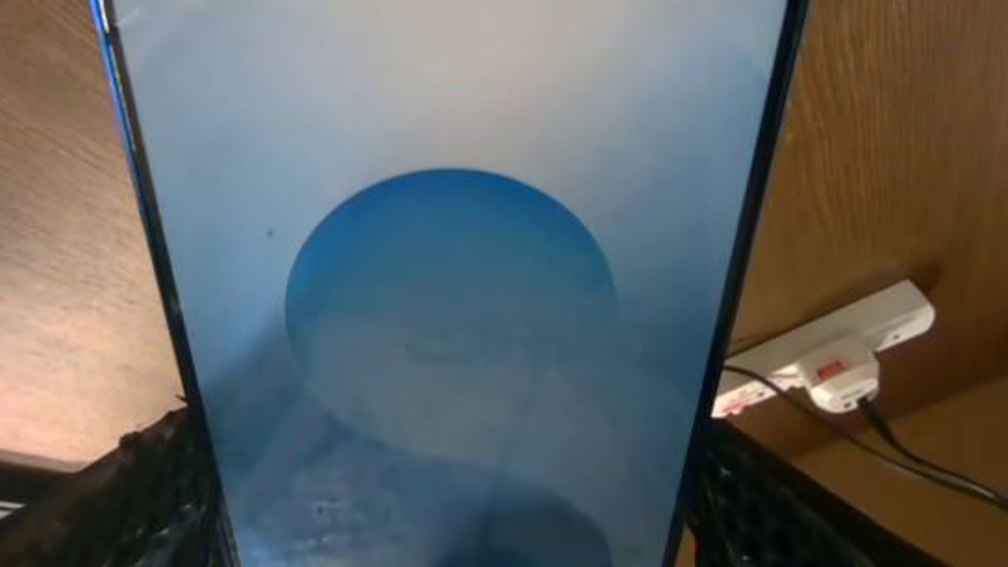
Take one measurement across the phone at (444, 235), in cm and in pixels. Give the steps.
Real size ≈ 7.4 cm
Edge pixels: (147, 235), (751, 235)
Size in the image = 751 - 147 = 604 px
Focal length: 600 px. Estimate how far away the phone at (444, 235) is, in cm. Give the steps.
Depth = focal length * real size / size in the image = 600 * 7.4 / 604 = 7.4 cm
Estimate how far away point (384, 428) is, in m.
0.09
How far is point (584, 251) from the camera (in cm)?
7.5
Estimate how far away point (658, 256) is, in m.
0.08
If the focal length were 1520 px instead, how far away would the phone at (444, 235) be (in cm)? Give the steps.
Depth = focal length * real size / size in the image = 1520 * 7.4 / 604 = 18.6 cm
